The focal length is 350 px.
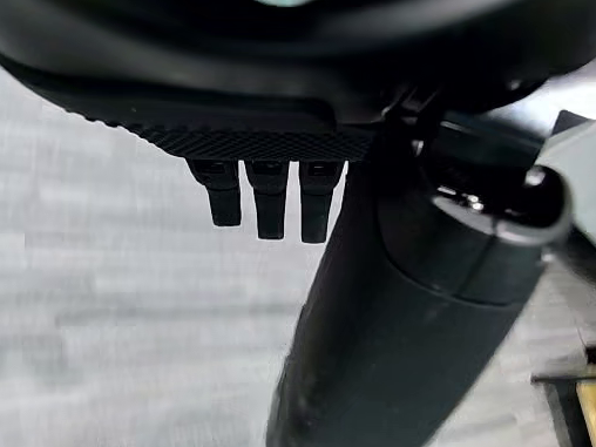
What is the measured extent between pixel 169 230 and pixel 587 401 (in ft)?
3.48

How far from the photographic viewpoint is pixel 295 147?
0.07 metres

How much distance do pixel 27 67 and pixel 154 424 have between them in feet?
1.95

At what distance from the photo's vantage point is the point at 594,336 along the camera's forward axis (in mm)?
1134

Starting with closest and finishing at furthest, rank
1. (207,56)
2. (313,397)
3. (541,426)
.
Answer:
(207,56)
(313,397)
(541,426)

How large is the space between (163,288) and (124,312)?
6.7cm

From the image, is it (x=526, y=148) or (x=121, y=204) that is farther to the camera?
(x=121, y=204)

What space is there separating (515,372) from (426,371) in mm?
1107

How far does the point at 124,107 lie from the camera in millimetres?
57

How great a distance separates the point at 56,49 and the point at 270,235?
0.15 meters

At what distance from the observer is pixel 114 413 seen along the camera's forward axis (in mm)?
509

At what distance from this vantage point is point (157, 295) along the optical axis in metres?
0.59

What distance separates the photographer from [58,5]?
0.144ft

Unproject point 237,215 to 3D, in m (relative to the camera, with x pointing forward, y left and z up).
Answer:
(0.180, 0.030, 0.004)

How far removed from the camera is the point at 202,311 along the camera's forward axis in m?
0.61

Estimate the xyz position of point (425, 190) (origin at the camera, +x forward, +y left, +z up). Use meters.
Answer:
(0.051, -0.018, 0.005)

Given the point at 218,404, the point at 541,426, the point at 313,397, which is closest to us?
the point at 313,397

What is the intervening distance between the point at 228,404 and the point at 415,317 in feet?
1.99

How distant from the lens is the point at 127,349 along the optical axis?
21.34 inches

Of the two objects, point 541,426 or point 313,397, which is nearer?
point 313,397

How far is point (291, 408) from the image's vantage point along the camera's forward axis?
0.272 ft

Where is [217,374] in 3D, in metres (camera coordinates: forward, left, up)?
(0.587, 0.132, -0.250)

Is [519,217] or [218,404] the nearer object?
[519,217]
